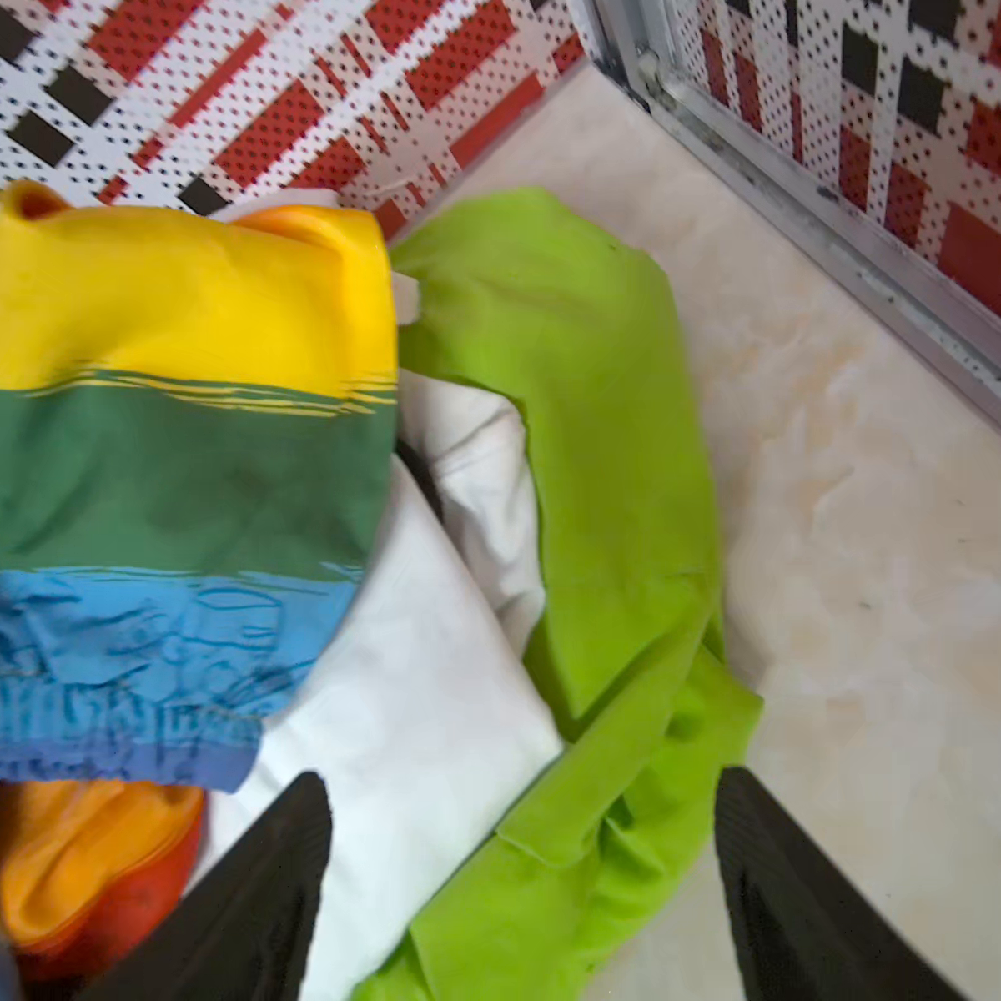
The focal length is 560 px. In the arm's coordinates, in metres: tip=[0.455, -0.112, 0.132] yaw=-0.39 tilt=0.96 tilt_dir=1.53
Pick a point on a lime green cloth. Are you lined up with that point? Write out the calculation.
Lime green cloth: pixel (611, 485)
Where the gripper would land, going straight down: (645, 785)
Offset right in the picture ≈ 0.001 m
Offset up in the picture ≈ 0.082 m
Picture right, in the arm's axes = (cos(yaw), sin(yaw)) = (cos(-0.39), sin(-0.39)) = (0.925, -0.380)
Picture up, in the arm's axes = (-sin(yaw), cos(yaw)) = (0.380, 0.925)
Move = offset right * picture right + offset up * picture up = 0.001 * (0.925, -0.380) + 0.082 * (0.380, 0.925) = (0.032, 0.075) m
Goal = tip + move = (0.455, -0.112) + (0.032, 0.075) = (0.487, -0.037) m
Length of the move = sqrt(0.032^2 + 0.075^2) = 0.082 m
Lined up (within 0.02 m)? 0.082 >= 0.02, so no
